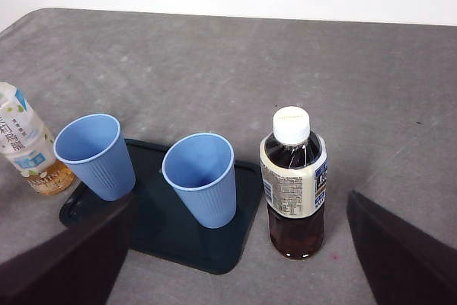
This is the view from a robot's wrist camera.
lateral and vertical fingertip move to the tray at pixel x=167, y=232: 10 centimeters left, 23 centimeters down.
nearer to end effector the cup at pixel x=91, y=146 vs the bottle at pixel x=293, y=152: The bottle.
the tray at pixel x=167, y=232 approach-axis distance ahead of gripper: 26 centimeters.
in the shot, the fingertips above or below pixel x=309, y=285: Above.
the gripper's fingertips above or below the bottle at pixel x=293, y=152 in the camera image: Below.
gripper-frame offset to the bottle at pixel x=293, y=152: 4 centimeters right, 6 centimeters down, 16 centimeters forward.
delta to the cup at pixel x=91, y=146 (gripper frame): 21 centimeters left, 13 centimeters down, 33 centimeters forward.
